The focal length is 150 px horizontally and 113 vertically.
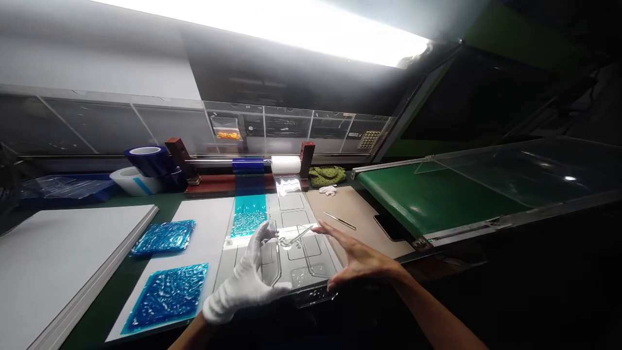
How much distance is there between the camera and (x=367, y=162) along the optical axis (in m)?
1.026

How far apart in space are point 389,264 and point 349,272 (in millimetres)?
70

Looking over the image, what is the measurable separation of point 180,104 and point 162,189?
0.510 meters

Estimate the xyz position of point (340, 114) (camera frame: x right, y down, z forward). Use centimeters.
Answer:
(15.7, -39.0, 73.7)

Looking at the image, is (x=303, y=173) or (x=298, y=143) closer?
(x=303, y=173)

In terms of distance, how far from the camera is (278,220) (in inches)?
25.50

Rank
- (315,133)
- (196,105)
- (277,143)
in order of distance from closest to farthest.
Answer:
(196,105), (315,133), (277,143)

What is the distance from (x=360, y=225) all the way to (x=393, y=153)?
88.5 centimetres

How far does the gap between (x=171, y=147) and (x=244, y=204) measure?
15.67 inches

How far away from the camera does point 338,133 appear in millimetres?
818

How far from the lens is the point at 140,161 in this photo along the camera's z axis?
0.609 meters

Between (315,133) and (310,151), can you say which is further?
(315,133)

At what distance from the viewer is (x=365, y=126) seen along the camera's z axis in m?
0.841

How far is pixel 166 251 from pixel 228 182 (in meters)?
0.393

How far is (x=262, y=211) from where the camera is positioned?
0.677m

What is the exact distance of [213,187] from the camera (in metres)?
0.713

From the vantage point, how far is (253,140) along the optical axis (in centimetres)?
74.6

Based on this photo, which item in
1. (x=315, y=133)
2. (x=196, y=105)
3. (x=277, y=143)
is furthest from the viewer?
(x=277, y=143)

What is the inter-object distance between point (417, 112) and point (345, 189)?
30.48 inches

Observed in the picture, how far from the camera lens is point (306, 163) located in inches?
29.07

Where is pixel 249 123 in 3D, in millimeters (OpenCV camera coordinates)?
(-260, -303, 668)

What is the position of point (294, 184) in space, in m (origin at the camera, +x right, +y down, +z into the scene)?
(-0.067, 0.060, 0.735)

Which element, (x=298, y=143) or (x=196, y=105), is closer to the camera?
(x=196, y=105)
